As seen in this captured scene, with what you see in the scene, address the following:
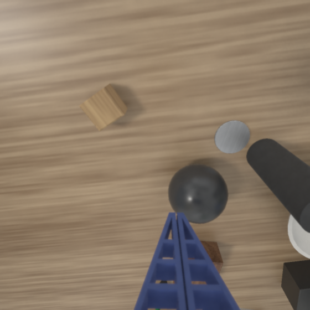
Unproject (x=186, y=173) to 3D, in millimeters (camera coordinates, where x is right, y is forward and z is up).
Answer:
(21, 150, -13)

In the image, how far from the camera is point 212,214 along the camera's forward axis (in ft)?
0.47

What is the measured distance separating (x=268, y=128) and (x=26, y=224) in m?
0.22

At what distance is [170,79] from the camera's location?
0.488 feet

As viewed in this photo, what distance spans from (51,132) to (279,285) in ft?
0.89

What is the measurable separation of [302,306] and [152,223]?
161 millimetres

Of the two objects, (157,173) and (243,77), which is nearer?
(243,77)

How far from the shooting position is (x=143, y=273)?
22.9 cm

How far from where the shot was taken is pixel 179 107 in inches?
6.17

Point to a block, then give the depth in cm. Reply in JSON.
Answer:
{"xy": [297, 284], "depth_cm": 20.1}

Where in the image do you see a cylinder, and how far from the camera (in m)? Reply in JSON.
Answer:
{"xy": [283, 177], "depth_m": 0.126}

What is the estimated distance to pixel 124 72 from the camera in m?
0.15

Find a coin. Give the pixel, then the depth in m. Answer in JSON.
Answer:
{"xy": [232, 136], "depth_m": 0.164}

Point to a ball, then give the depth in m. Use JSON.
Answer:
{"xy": [198, 193], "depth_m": 0.141}

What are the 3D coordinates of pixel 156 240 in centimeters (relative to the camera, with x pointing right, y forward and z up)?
(0.2, 21.0, -8.1)

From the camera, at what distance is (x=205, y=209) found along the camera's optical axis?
0.14m

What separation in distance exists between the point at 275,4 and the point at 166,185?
0.459 feet

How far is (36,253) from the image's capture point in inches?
8.54

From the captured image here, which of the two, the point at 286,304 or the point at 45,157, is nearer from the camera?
the point at 45,157

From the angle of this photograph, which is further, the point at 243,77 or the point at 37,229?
the point at 37,229

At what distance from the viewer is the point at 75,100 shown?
0.15 m

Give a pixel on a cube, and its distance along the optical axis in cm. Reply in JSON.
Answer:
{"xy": [104, 107], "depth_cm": 13.7}
